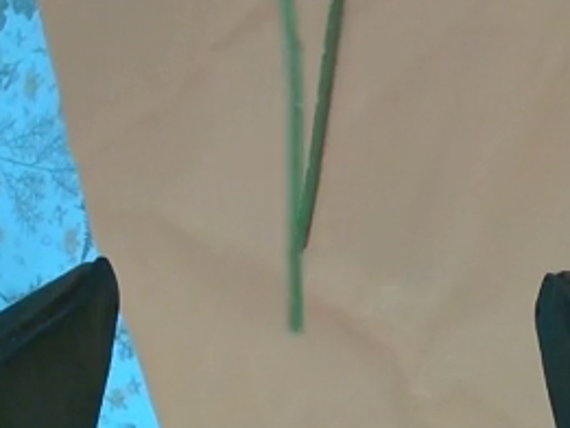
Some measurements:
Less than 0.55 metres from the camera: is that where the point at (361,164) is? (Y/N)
Y
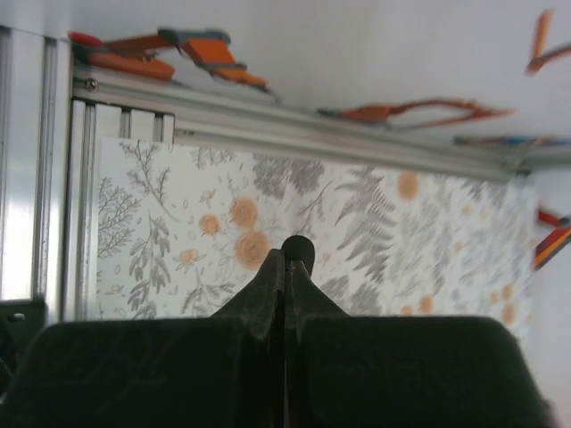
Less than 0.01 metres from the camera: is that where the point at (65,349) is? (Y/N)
N
